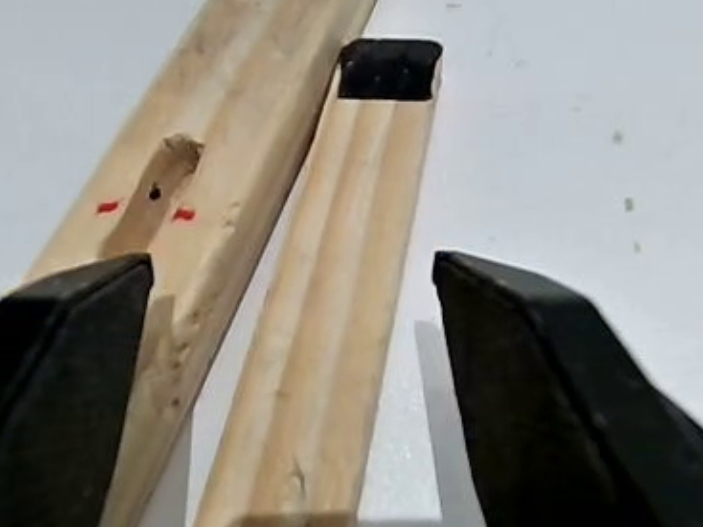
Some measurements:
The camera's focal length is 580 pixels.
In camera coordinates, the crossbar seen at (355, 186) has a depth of 11.9cm.
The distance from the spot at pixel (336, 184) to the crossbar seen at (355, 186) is 0.4cm.
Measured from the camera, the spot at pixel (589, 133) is 13.6cm away.
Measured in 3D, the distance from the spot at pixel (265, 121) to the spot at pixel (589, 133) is 7.3cm.
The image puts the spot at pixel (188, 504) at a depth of 10.4cm.
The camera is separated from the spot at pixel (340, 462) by 9.4cm.
